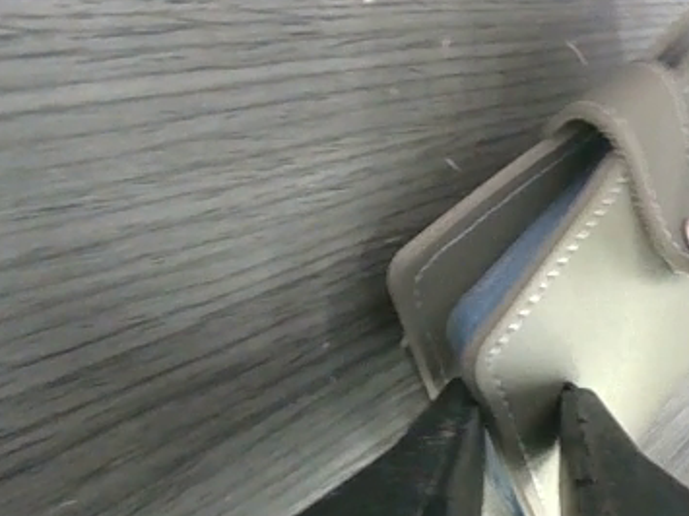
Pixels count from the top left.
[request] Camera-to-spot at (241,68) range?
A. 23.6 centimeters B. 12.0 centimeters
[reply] B
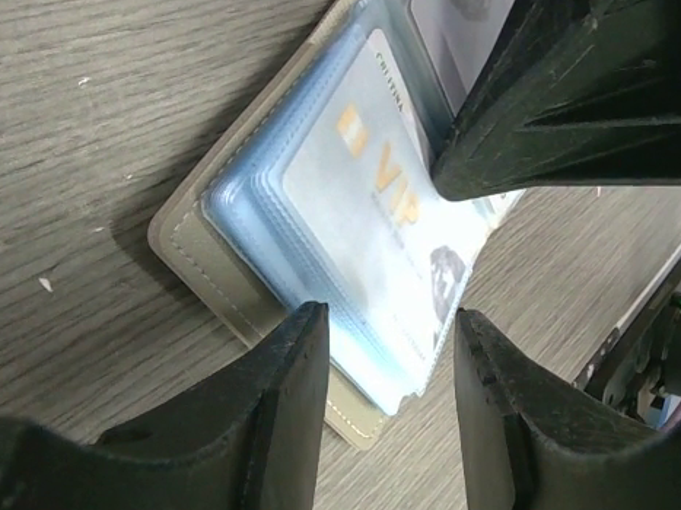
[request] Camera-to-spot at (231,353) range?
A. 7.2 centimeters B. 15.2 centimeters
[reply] B
